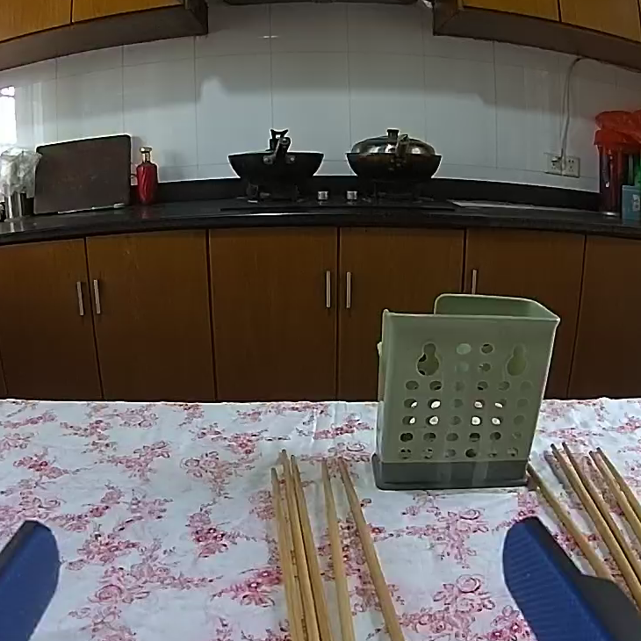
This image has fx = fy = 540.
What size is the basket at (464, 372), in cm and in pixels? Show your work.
Physical size ≈ 15.7 cm
Opposite edges: (460, 488), (471, 295)
Apparent size = √((471 - 460)² + (488 - 295)²) = 193 px
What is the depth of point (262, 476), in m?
0.442
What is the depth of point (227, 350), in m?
1.650
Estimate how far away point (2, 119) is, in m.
1.930
